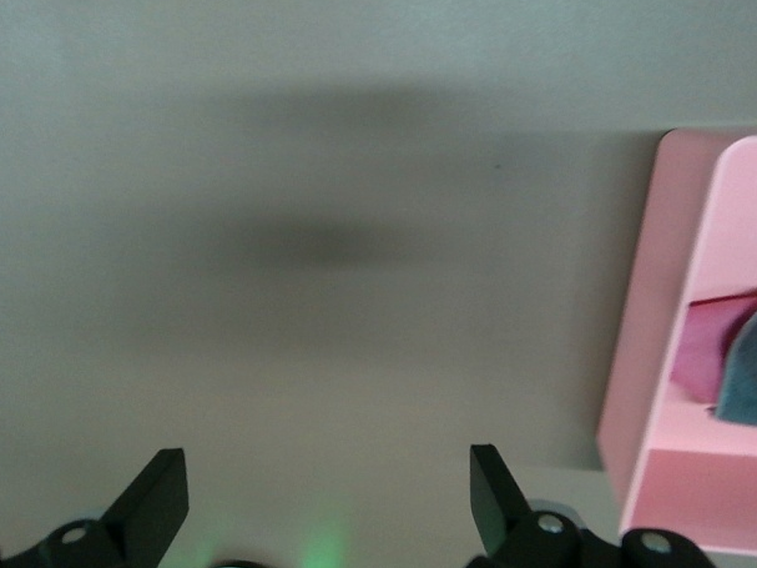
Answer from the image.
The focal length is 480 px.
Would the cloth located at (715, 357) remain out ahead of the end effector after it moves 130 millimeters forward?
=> Yes.
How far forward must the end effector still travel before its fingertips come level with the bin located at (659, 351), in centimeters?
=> 17.6 centimeters.
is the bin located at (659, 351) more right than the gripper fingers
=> Yes.
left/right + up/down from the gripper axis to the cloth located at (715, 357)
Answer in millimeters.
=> Right by 297 millimeters and down by 30 millimeters.
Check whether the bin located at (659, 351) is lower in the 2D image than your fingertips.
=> No.
